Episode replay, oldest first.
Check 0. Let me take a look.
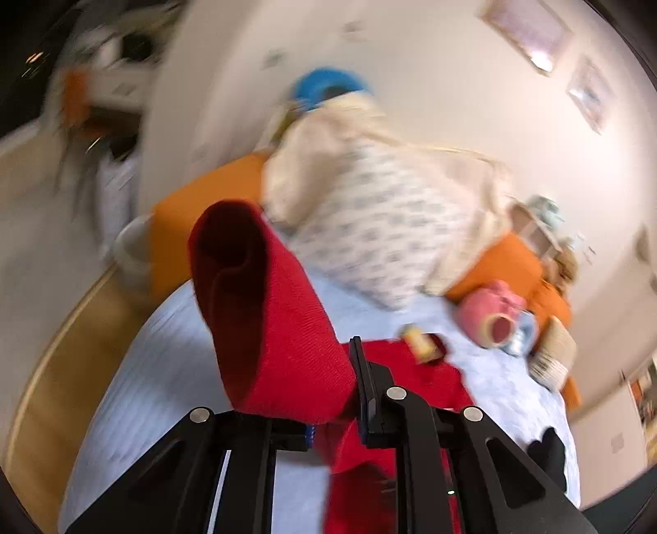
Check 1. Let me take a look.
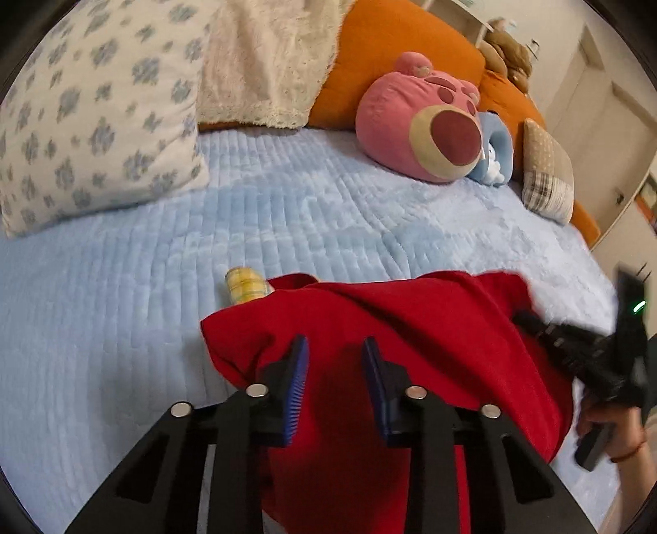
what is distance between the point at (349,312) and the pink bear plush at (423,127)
Looks like 40.2 centimetres.
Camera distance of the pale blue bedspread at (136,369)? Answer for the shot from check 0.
It's about 30.5 centimetres away.
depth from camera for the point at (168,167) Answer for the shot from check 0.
Somewhere near 66.7 centimetres.
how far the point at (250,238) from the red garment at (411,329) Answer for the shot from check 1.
~19.4 centimetres
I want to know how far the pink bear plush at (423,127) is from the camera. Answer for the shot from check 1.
About 36.9 centimetres from the camera.
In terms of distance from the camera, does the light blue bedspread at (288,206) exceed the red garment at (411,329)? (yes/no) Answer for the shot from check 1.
yes
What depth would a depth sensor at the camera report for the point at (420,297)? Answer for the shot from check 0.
Roughly 93.1 centimetres from the viewpoint.
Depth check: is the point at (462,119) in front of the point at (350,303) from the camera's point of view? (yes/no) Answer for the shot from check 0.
no
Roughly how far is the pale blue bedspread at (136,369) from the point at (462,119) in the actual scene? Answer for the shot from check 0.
~136.8 centimetres
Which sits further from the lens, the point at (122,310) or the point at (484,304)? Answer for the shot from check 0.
The point at (484,304), by depth.
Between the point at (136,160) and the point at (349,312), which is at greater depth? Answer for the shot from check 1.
the point at (136,160)
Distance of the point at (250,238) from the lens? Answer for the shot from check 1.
Roughly 25.9 centimetres from the viewpoint.
